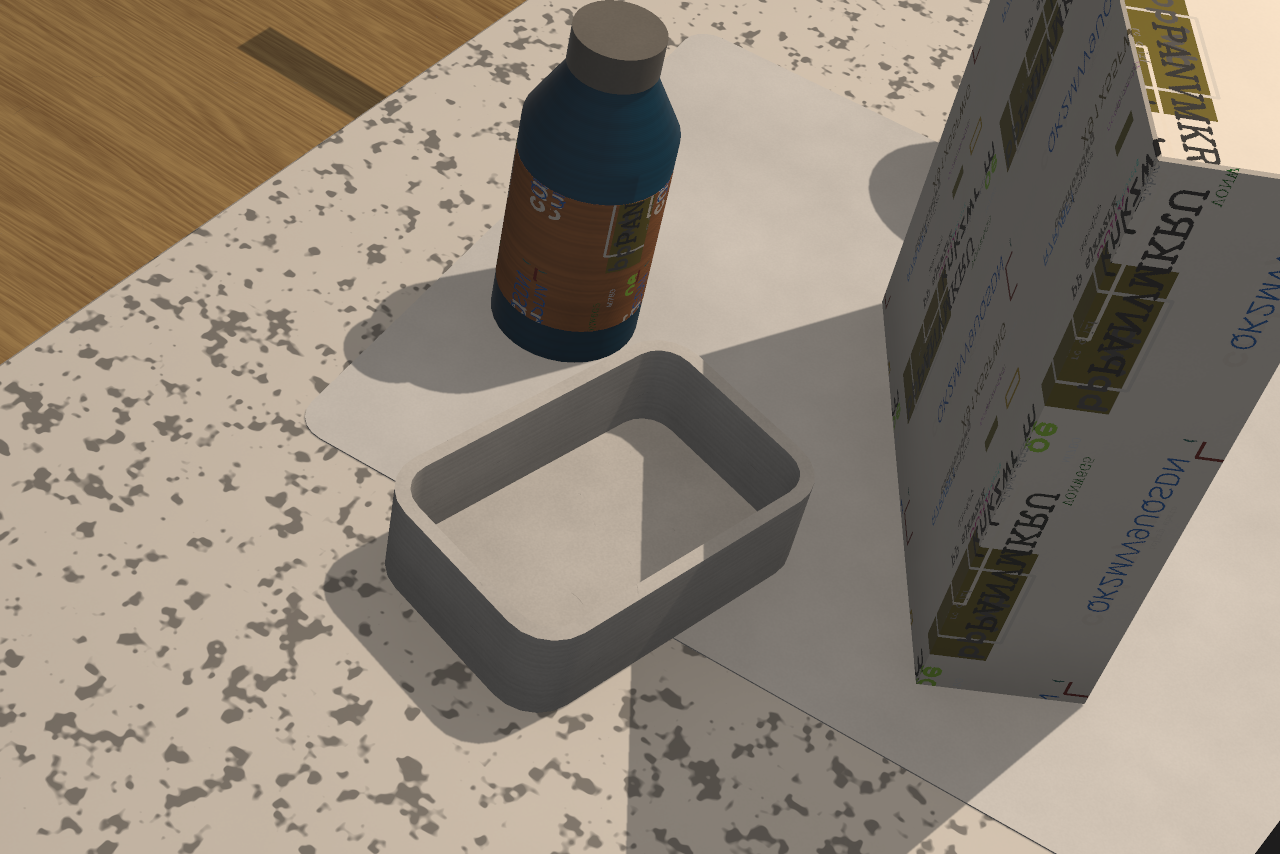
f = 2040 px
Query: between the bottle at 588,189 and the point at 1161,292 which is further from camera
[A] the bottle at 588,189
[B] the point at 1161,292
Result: [A]
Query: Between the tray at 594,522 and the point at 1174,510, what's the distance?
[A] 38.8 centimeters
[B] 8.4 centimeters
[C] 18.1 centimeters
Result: [C]
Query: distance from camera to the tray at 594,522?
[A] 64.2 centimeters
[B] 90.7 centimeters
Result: [A]
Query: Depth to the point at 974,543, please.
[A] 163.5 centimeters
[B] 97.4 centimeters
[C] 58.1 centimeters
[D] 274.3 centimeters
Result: [C]
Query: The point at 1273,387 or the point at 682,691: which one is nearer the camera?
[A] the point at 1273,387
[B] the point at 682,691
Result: [B]
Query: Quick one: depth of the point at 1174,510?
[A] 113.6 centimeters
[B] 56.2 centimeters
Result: [B]
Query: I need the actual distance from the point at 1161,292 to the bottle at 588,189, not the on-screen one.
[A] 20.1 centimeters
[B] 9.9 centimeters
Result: [A]
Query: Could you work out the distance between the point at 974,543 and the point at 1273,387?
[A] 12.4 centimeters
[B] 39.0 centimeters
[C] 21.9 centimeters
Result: [C]
